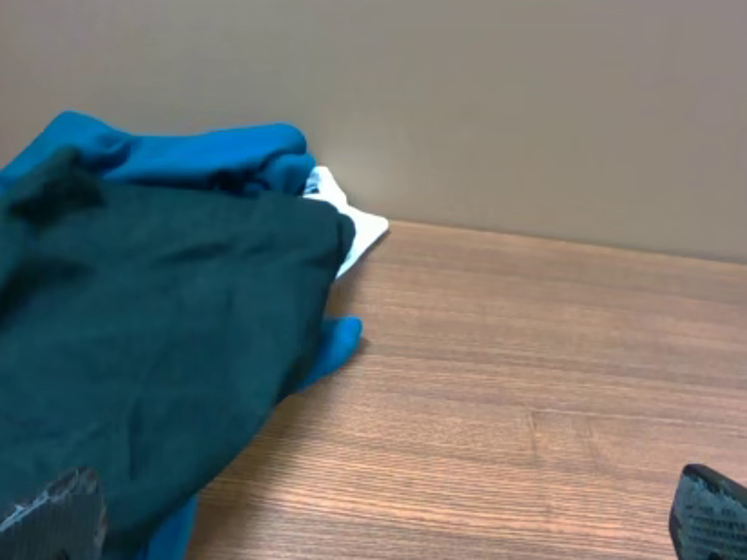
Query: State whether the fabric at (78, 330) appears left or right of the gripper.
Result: left
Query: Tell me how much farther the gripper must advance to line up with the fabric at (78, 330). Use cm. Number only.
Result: 20.7
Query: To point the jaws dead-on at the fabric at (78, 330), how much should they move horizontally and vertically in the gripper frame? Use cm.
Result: 17.2 left; 9.2 down
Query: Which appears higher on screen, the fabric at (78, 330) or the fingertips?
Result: the fabric at (78, 330)
